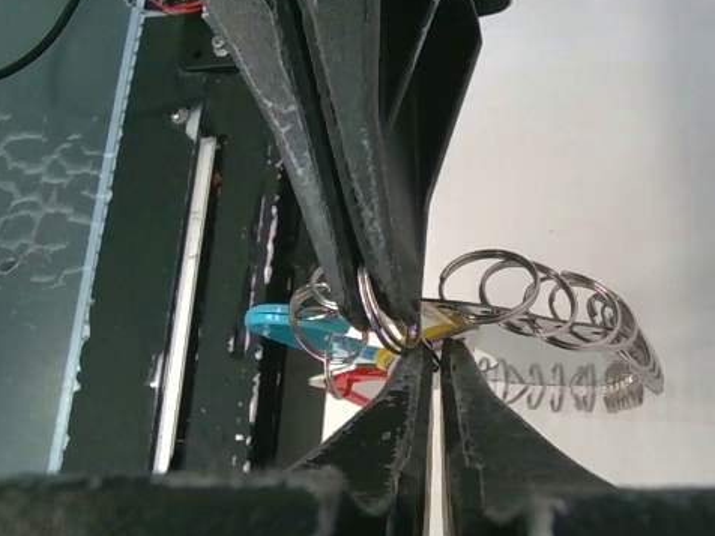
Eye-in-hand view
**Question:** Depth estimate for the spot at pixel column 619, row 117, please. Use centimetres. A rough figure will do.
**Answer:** I'd say 34 cm.

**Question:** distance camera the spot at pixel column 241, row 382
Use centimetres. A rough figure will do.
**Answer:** It's about 38 cm away.

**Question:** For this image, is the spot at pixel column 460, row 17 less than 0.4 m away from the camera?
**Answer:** yes

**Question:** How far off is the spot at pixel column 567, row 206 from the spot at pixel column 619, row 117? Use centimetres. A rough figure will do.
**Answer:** 6 cm or so.

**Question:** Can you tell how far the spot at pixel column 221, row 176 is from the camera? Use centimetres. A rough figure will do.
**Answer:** 42 cm or so.

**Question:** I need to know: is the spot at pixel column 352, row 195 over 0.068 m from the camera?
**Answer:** yes

